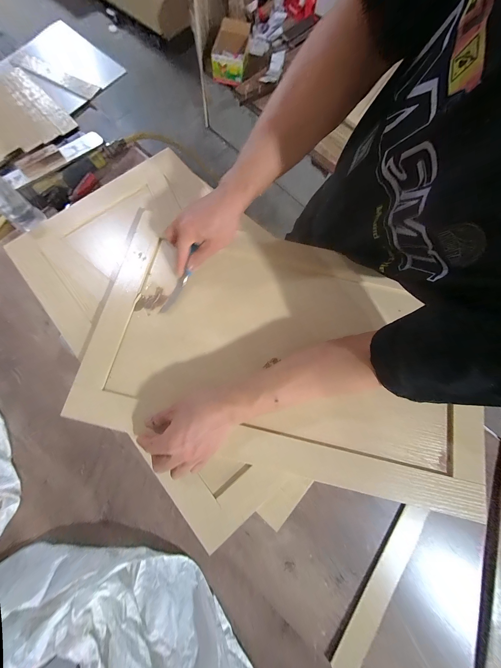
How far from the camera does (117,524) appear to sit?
1.208 ft

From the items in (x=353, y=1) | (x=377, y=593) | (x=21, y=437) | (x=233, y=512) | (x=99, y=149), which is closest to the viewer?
(x=353, y=1)

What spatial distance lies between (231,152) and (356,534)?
7.709 ft

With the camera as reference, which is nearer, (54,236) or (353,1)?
(353,1)

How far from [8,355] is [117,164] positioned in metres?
0.511

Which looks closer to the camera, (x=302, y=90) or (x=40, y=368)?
(x=302, y=90)

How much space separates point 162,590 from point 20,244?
66.0 centimetres

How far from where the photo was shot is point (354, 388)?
288 millimetres

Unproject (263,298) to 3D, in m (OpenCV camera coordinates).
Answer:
(0.023, -0.064, 0.382)

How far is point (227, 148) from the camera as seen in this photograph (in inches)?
69.19

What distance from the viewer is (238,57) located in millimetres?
1292

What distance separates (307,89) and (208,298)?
11.32 inches

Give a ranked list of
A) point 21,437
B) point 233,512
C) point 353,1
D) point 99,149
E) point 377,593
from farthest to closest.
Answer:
point 99,149, point 21,437, point 377,593, point 233,512, point 353,1

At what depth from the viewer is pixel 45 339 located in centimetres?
43.7

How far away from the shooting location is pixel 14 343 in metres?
0.430

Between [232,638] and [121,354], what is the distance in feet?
1.543

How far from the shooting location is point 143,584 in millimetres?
340

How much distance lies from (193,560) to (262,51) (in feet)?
8.243

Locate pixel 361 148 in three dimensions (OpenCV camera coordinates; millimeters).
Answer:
(152, -255, 290)

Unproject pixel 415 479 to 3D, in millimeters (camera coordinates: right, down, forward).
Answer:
(242, 213, 309)

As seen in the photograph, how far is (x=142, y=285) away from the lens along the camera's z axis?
0.383 metres

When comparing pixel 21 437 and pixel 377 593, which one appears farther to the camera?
pixel 21 437

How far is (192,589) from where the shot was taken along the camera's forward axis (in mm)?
345
